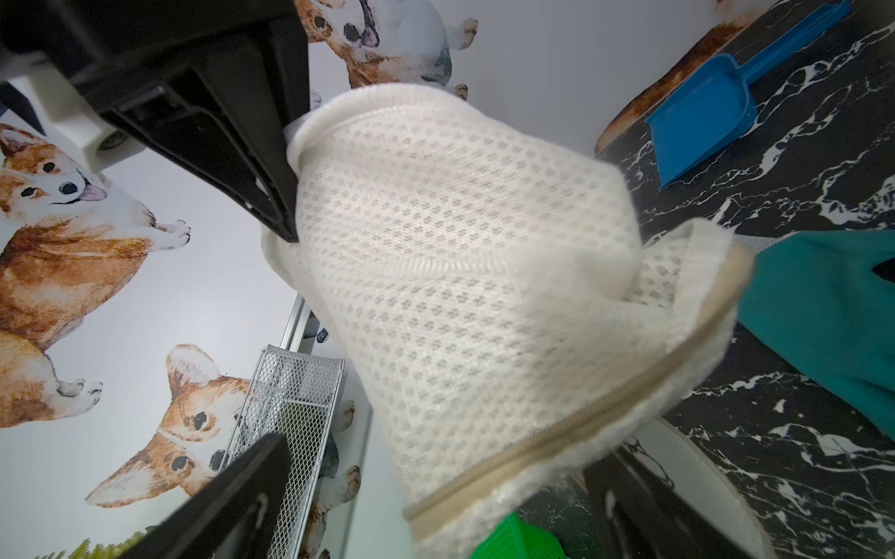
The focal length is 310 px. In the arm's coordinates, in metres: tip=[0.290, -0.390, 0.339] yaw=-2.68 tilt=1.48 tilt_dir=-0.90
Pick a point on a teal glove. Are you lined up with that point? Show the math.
Teal glove: at (809, 332)
Where the gripper would land, going straight down: (437, 450)
Offset right in the image ~ 0.035 m
Offset up in the image ~ 0.124 m
Image right, in the arm's axes = (cos(yaw), sin(yaw)) = (cos(-2.68), sin(-2.68)) = (-0.895, -0.445)
Image up, in the arm's axes = (-sin(yaw), cos(yaw)) = (0.445, -0.895)
Move = offset right * image right + offset up * image up = 0.035 * (-0.895, -0.445) + 0.124 * (0.445, -0.895) = (0.024, -0.127) m
Goal = tip + move = (0.290, -0.390) + (0.024, -0.127) = (0.314, -0.517) m
Distance to move = sqrt(0.024**2 + (-0.127)**2) = 0.129 m
Lined up (within 0.02 m)? 0.129 >= 0.02, so no
